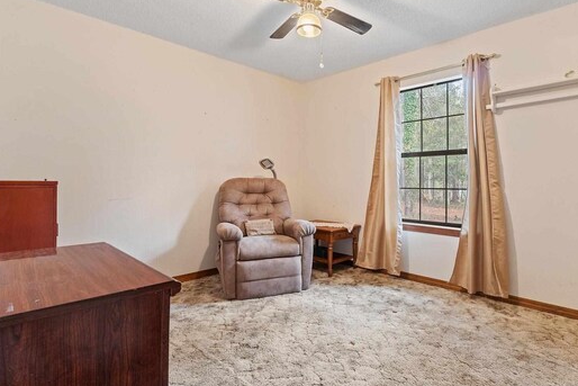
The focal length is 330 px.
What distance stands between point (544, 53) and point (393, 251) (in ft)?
7.39

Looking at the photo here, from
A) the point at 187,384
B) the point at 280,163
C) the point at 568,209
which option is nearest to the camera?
the point at 187,384

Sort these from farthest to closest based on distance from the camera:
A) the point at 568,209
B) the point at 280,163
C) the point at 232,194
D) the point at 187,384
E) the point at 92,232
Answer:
the point at 280,163 → the point at 232,194 → the point at 92,232 → the point at 568,209 → the point at 187,384

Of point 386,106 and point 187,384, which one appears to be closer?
point 187,384

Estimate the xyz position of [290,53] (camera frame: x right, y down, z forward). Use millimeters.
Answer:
(26, -1507, 3534)

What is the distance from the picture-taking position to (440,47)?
318cm

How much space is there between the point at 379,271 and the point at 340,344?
1.73 metres

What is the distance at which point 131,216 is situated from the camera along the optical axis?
3.23 metres

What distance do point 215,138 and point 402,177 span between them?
213cm

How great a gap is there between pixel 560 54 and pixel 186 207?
12.0 feet

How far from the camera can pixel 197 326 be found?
8.05 feet

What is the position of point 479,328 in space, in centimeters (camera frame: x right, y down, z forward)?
(136, 96, 230)

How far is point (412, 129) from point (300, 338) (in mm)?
2491

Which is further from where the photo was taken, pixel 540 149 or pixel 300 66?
pixel 300 66

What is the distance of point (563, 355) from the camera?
75.4 inches

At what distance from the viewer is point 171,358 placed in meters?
2.03

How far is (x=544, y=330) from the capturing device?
2244 mm

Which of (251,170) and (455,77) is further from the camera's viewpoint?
(251,170)

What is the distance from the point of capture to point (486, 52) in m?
2.85

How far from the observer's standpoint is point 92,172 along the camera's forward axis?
9.92ft

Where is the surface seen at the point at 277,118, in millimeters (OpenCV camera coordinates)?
(-144, -980, 4355)

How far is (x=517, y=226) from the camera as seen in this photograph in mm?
2727

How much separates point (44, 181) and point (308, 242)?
217 cm
